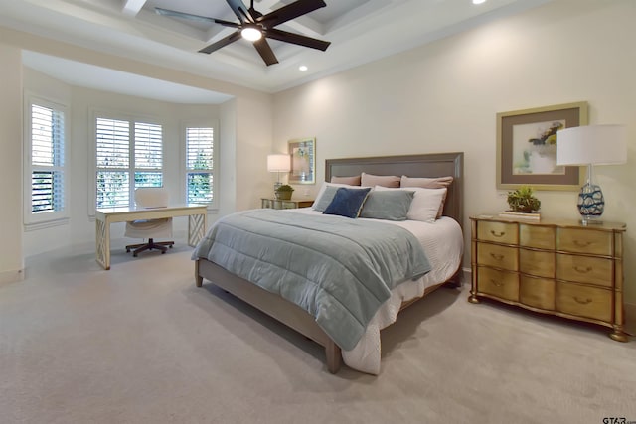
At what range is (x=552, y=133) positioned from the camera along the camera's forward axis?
2.86 meters

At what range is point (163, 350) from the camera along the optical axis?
2086 millimetres

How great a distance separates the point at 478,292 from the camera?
114 inches

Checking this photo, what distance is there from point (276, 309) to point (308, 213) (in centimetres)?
137

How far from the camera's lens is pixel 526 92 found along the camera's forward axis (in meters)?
3.01

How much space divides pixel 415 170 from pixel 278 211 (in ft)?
5.84

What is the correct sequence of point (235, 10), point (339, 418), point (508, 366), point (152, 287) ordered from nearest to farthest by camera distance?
point (339, 418)
point (508, 366)
point (235, 10)
point (152, 287)

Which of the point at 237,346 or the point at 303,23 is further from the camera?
the point at 303,23

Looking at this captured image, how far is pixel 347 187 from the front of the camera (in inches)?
150

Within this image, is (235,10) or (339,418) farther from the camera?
(235,10)

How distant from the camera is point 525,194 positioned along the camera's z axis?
2.86 m

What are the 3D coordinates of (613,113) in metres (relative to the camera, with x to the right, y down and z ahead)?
(2.49, -0.83, 2.56)

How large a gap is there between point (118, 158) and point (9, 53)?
226 cm

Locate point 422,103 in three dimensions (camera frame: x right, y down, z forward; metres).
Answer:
(1.31, -1.35, 3.79)

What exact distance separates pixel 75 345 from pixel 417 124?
157 inches

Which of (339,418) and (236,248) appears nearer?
(339,418)

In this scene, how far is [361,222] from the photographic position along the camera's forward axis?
2725 mm

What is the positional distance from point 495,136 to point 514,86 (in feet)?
1.65

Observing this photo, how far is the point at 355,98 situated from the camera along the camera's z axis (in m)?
4.57

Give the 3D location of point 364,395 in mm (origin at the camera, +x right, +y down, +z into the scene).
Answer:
(250, 995, 1648)

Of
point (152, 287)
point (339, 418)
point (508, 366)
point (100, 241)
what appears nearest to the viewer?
point (339, 418)

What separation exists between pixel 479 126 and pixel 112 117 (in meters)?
5.80

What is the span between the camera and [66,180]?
16.1 feet
